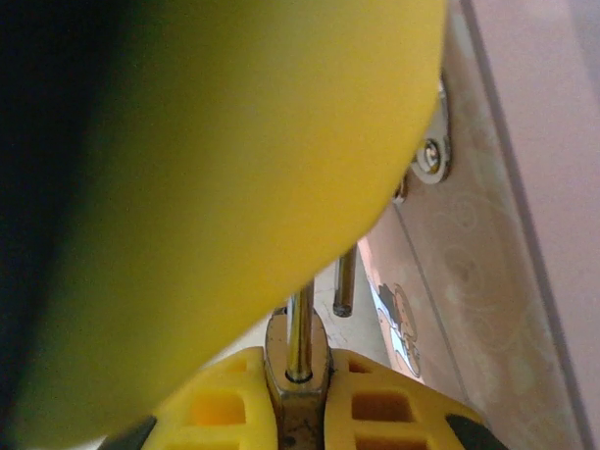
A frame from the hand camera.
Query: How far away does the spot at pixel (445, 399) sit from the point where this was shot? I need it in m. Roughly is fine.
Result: 0.07 m, roughly.
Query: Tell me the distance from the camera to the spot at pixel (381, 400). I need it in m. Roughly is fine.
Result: Estimated at 0.07 m.
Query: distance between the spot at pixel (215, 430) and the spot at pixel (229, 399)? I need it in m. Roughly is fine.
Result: Around 0.01 m.
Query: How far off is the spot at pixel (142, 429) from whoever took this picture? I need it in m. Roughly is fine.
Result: About 0.06 m.
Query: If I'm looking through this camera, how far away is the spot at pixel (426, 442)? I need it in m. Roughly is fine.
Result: The depth is 0.06 m.
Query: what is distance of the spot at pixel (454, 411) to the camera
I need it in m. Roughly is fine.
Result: Somewhere near 0.06 m.
